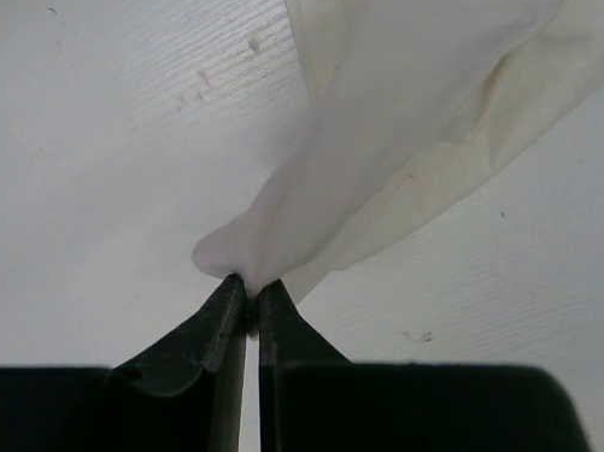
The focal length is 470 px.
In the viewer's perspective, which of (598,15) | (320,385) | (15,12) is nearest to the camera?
(320,385)

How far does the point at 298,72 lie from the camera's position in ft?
0.756

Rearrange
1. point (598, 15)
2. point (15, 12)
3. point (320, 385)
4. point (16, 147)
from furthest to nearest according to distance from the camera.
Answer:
point (16, 147), point (15, 12), point (598, 15), point (320, 385)

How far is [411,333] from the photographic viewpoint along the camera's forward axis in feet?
0.929

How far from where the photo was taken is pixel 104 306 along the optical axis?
0.961ft

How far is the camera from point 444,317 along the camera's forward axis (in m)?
0.278

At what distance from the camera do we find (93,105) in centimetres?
24.3

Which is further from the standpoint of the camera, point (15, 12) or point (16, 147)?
point (16, 147)

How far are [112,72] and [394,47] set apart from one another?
14.0 centimetres

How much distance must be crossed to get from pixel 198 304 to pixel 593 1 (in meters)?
0.247

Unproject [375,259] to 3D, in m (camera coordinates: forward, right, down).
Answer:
(0.266, 0.041, 0.019)

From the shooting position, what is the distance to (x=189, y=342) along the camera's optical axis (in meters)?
0.089

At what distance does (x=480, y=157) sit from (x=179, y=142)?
15.2cm

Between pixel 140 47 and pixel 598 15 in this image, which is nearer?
pixel 598 15

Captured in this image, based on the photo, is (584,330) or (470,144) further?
(584,330)

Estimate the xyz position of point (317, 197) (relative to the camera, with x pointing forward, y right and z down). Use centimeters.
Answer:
(22.0, 0.7, -1.3)

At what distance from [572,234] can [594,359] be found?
0.275 feet

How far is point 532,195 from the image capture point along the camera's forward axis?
0.247 metres

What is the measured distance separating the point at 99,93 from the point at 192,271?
4.39 inches

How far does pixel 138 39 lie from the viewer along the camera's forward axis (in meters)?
0.229

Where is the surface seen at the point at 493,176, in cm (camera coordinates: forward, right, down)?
(24.1, 9.5, -2.5)

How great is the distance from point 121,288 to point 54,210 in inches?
2.41

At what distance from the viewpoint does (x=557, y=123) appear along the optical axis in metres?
0.232
